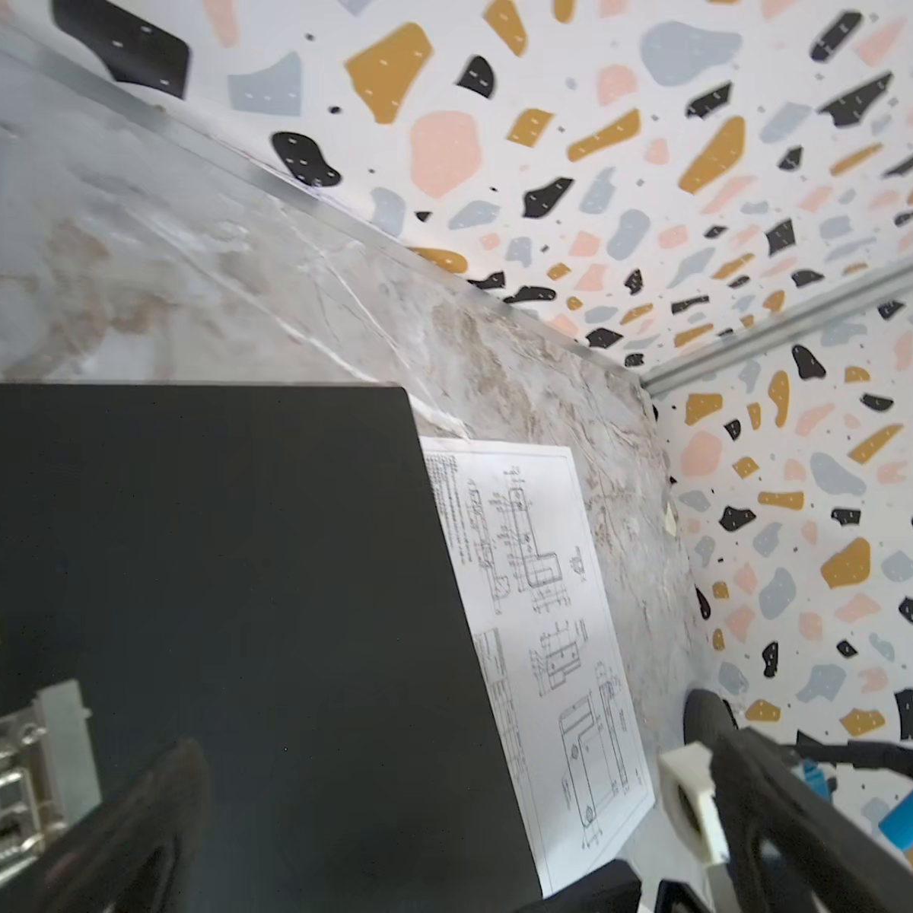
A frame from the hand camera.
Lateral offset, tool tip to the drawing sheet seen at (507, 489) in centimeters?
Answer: right by 4.2
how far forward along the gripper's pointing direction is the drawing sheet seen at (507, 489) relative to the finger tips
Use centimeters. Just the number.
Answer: 28.1
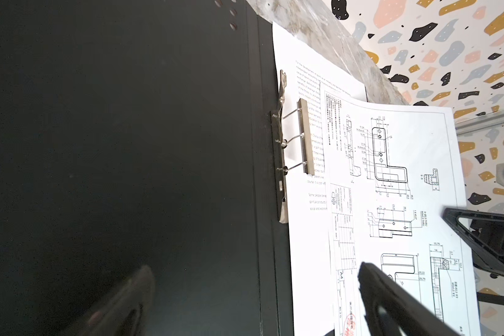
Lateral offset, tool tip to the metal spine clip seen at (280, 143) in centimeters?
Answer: right by 2.5
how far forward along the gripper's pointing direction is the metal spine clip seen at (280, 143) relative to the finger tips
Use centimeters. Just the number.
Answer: 11.7
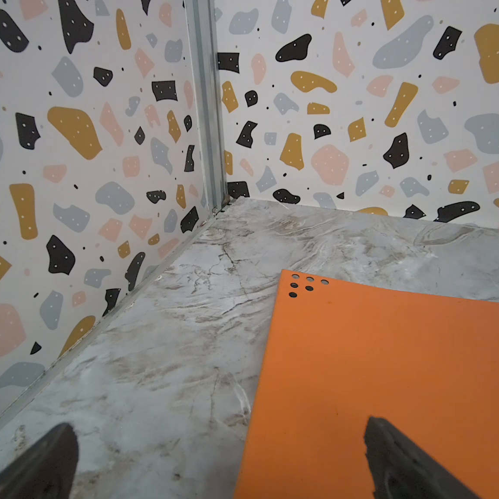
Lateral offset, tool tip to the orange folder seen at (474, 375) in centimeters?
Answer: right by 19.5
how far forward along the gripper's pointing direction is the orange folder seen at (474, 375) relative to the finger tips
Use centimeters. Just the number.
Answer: 10.1
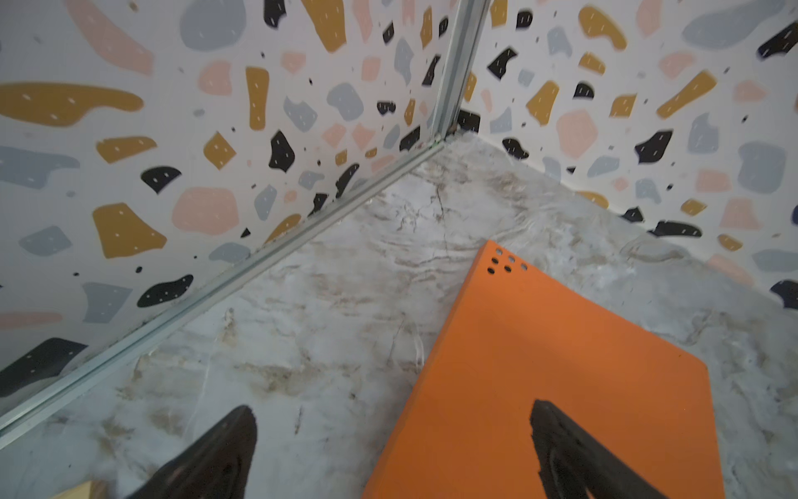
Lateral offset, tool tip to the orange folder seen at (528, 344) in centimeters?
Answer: right by 12.6
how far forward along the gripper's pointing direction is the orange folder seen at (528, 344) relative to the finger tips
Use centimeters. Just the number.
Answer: 13.3
